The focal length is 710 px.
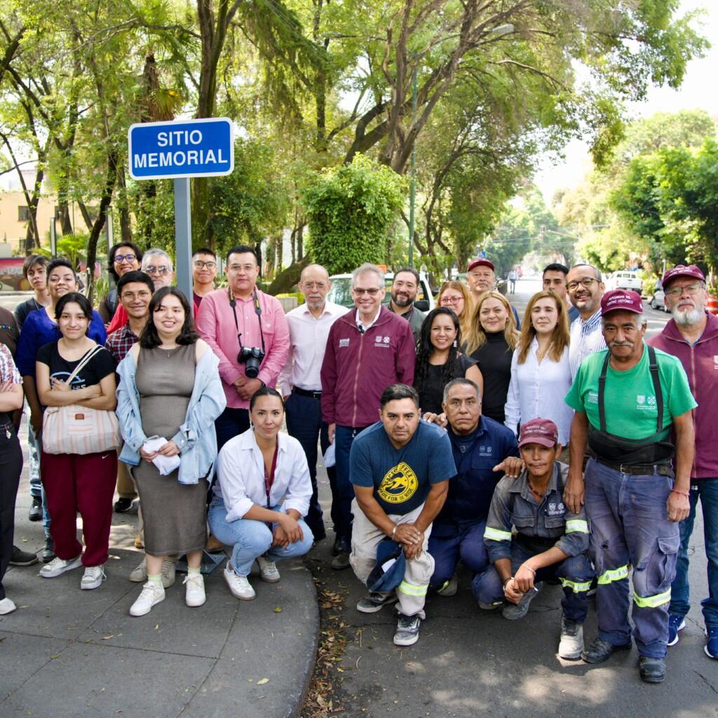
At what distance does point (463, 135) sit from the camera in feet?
103

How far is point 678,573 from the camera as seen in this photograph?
13.4 ft

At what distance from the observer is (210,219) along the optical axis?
61.9 ft

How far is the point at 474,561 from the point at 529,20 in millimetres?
18095

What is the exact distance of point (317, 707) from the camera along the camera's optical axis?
3445 millimetres

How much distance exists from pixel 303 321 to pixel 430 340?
40.0 inches

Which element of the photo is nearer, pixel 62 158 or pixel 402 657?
pixel 402 657

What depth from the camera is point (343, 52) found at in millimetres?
20688

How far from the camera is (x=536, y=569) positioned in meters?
4.04

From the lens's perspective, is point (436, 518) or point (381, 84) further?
point (381, 84)

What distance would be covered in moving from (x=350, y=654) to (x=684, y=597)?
196 centimetres

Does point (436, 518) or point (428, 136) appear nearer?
point (436, 518)

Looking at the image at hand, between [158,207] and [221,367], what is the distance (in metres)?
13.7

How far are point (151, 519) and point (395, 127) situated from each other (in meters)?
17.1

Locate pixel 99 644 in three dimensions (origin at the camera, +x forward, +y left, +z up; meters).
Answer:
(3.70, 1.36, -1.49)

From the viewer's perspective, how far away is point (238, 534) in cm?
433

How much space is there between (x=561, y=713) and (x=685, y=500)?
1.25 meters

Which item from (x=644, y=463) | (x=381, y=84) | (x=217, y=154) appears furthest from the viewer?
(x=381, y=84)

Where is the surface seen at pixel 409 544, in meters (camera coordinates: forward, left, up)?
(4.13, -0.29, -1.08)

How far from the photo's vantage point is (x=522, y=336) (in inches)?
194

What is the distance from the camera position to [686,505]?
369 centimetres

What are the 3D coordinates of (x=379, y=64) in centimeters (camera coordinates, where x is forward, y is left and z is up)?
(2177, -64, 906)

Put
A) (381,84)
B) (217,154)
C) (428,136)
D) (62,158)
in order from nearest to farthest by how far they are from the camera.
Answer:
(217,154) < (62,158) < (381,84) < (428,136)
